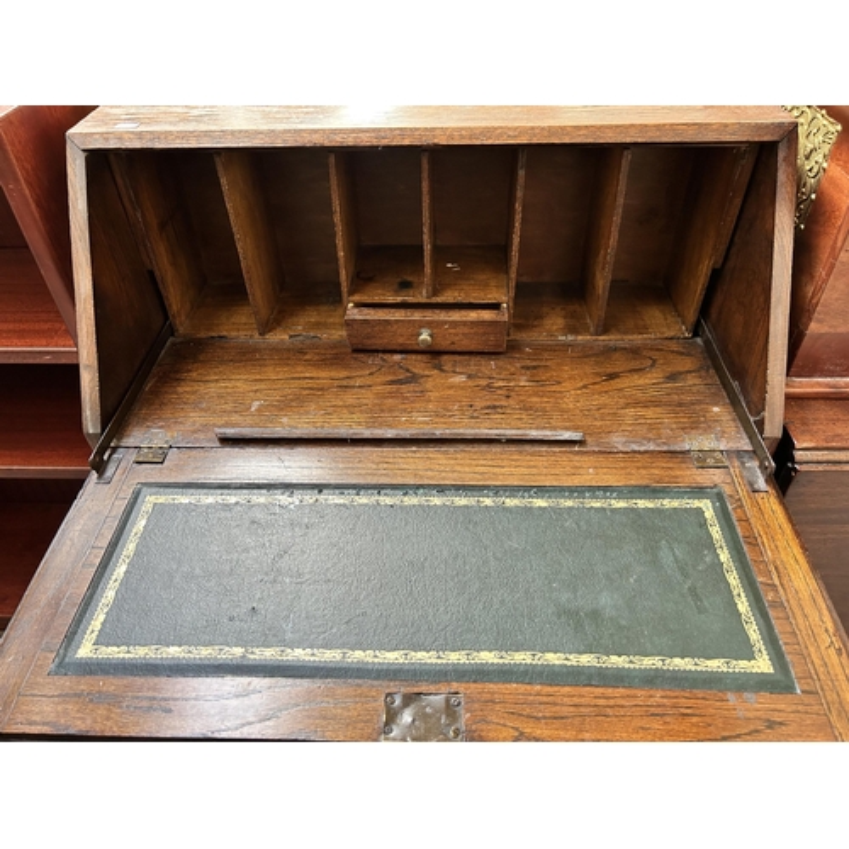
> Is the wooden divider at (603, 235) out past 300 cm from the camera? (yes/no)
no
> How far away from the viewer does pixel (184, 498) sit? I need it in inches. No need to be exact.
38 in
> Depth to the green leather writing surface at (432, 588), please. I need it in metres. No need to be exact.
0.89 m
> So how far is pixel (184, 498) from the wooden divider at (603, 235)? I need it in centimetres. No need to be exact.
53 cm
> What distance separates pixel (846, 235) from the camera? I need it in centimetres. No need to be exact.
98 cm
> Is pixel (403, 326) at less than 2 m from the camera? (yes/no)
yes
